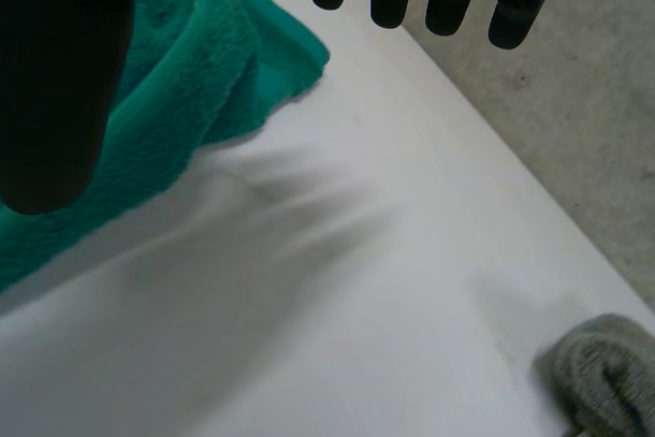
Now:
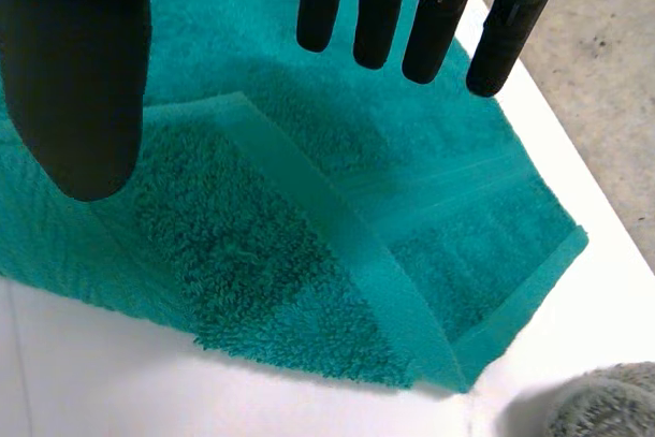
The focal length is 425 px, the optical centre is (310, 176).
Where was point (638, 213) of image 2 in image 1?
[573, 200]
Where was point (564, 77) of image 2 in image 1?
[499, 106]
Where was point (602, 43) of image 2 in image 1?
[523, 77]
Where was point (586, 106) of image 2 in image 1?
[521, 126]
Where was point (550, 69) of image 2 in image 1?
[487, 100]
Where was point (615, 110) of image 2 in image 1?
[542, 126]
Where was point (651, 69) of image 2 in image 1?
[560, 94]
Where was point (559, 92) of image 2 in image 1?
[498, 117]
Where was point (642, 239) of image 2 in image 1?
[580, 220]
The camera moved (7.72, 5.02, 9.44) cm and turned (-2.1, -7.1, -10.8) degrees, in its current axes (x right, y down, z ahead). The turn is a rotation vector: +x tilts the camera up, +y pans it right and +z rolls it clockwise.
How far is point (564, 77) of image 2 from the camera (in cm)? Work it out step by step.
Match in image 1: (499, 106)
Lens distortion: small
Without the rotation = (499, 106) rotated by (2.1, 7.1, 10.8) degrees = (579, 129)
Parallax in y = 129 - 77 = 52 px
Pixels from centre = 129 - 176 = -47 px
Depth = (focal length * move down - pixels from centre * move ahead) / parallax = (425 * 5.02 - (-47) * 9.44) / 52 = (2133.5 - (-443.68)) / 52 = 2577.18 / 52 = 49.6 cm
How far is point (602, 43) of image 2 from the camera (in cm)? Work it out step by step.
Match in image 1: (523, 77)
Lens distortion: small
Without the rotation = (523, 77) rotated by (2.1, 7.1, 10.8) degrees = (614, 103)
Parallax in y = 103 - 43 = 60 px
Pixels from centre = 103 - 176 = -73 px
Depth = (focal length * move down - pixels from centre * move ahead) / parallax = (425 * 5.02 - (-73) * 9.44) / 60 = (2133.5 - (-689.12)) / 60 = 2822.62 / 60 = 47.0 cm
